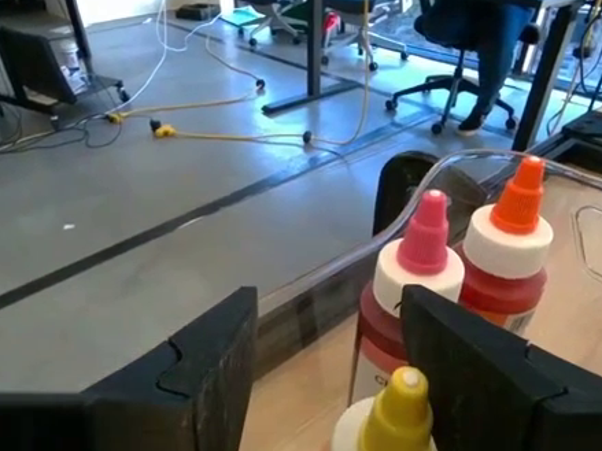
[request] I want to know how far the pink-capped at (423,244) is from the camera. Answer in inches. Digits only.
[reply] 5.4
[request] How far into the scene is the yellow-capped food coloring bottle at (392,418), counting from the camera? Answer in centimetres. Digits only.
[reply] 8.4
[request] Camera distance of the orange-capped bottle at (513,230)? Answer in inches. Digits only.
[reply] 6.1
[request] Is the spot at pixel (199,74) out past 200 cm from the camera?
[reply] yes
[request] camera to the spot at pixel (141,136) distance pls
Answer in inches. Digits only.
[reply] 92.0
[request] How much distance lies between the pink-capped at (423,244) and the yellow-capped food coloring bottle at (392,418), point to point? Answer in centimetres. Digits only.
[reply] 6.4
